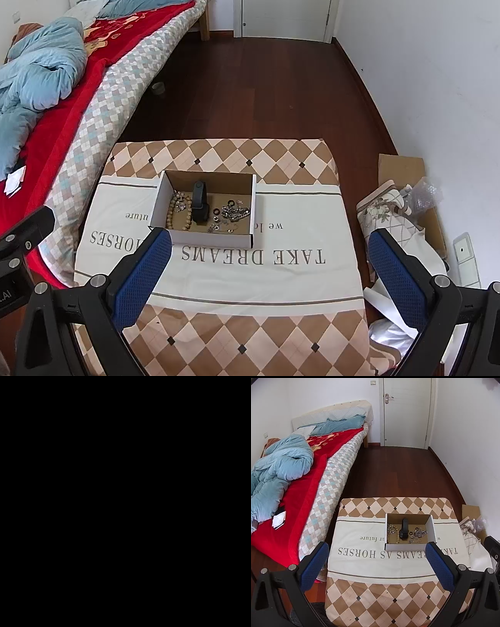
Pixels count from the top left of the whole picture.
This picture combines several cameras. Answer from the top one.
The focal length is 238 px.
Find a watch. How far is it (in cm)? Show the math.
Location: (200, 198)
Opposite edges: (198, 180), (201, 223)
Apparent size = sqrt((201 - 198)^2 + (223 - 180)^2) = 43 px
Actual size: about 8.0 cm
Distance from the camera = focal length * actual size / apparent size = 238 * 8.0 / 43 = 44.3 cm
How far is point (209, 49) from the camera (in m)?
1.851
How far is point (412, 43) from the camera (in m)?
0.889
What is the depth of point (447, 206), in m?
0.703
